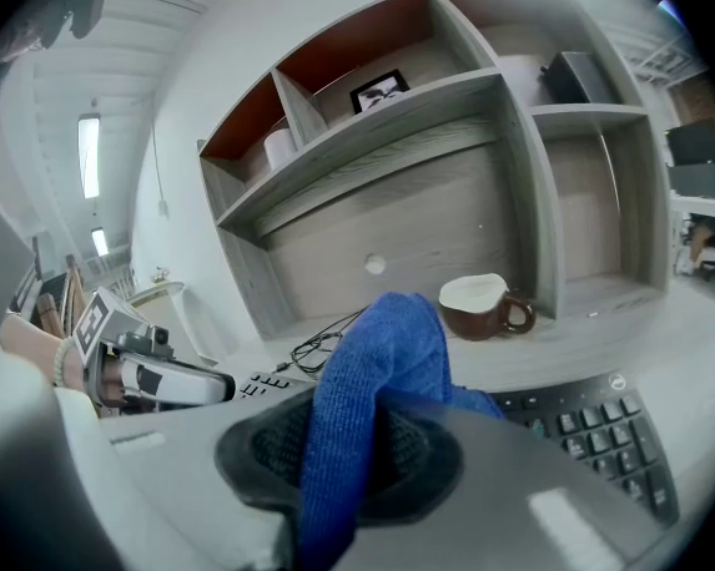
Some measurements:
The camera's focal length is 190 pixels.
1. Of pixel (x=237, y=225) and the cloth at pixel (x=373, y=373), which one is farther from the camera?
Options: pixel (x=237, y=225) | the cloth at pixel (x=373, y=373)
pixel (x=237, y=225)
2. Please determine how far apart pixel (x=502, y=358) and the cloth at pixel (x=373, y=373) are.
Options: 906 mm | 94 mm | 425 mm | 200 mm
200 mm
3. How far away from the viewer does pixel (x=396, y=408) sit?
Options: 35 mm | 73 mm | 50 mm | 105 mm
73 mm
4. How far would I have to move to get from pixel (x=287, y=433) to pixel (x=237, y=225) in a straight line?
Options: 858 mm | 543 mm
543 mm
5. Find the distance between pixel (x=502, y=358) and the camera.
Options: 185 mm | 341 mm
185 mm
